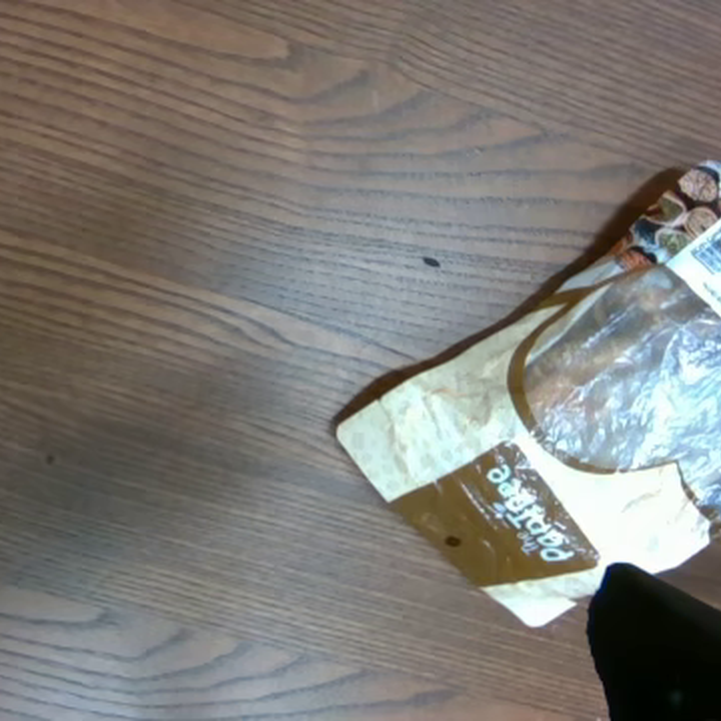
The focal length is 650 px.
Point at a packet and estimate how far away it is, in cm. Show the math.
Location: (569, 453)
Edge pixels: (541, 305), (707, 543)
Size in the image = √((707 − 541)² + (543 − 305)²) = 290 px
Physical size ≈ 12.4 cm
Depth = focal length × physical size ÷ size in the image = 650 × 12.4 ÷ 290 = 27.8 cm
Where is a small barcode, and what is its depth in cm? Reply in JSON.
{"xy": [717, 251], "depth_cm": 28.8}
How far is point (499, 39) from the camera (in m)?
0.311
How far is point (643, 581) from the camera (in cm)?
8.5
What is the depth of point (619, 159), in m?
0.321
